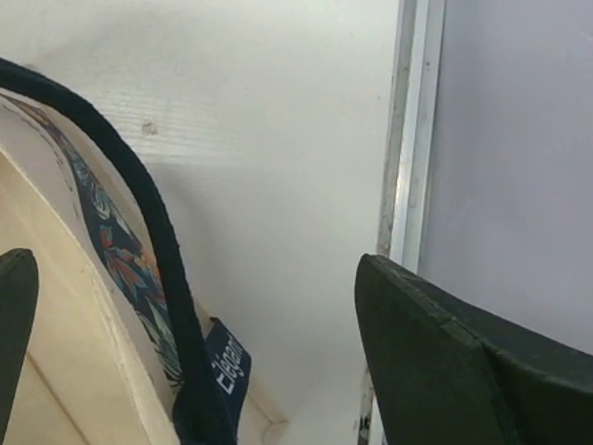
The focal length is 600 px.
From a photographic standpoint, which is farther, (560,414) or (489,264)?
(489,264)

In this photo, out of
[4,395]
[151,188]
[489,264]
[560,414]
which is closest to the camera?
[560,414]

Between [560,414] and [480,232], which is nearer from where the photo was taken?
[560,414]

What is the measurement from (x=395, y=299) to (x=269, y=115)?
1.140 feet

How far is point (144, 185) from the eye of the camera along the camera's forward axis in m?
0.311

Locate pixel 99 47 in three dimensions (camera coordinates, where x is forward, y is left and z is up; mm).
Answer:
(440, 153, 136)

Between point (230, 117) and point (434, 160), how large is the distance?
0.172 m

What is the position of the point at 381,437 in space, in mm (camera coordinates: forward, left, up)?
(482, -63, -166)

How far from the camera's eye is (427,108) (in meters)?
0.503

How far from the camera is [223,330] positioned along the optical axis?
1.388 feet

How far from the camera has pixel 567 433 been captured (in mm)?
71

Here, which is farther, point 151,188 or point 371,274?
point 151,188

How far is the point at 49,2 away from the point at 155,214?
0.237m

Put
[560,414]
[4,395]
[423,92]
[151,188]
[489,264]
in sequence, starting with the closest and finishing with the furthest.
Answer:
[560,414]
[4,395]
[151,188]
[489,264]
[423,92]

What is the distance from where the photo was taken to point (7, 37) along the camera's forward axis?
1.415ft

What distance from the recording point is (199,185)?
0.450 m

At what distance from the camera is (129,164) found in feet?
0.990

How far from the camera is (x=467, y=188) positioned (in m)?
0.467

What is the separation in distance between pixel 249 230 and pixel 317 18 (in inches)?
6.77

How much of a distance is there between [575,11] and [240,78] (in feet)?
0.732

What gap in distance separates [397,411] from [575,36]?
298 millimetres

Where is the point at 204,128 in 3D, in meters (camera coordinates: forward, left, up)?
(0.450, 0.071, 0.073)

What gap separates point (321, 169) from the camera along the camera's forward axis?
1.511ft
